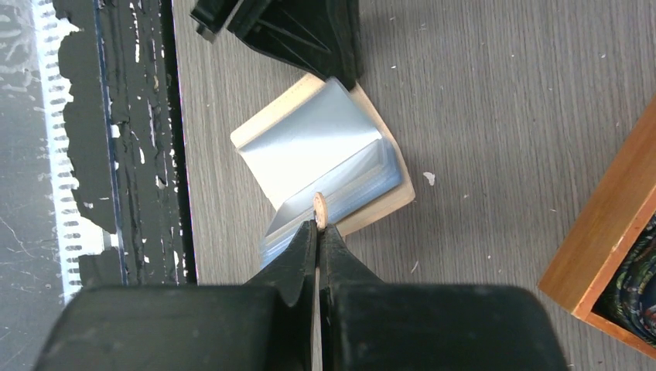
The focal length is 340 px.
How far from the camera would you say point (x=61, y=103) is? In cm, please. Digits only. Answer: 29.3
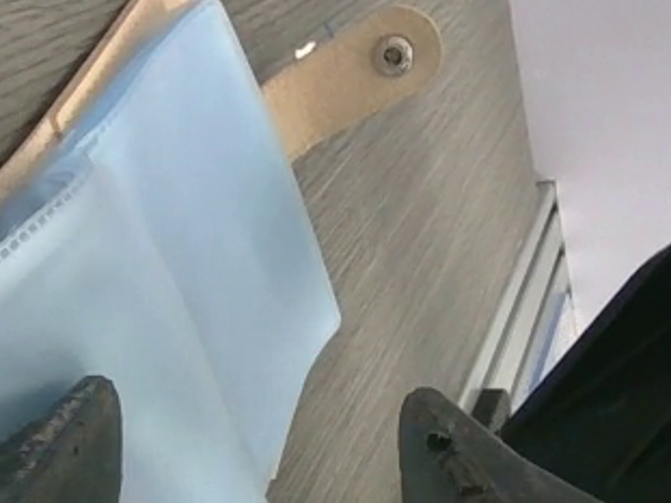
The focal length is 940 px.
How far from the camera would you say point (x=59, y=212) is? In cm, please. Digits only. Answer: 14.8
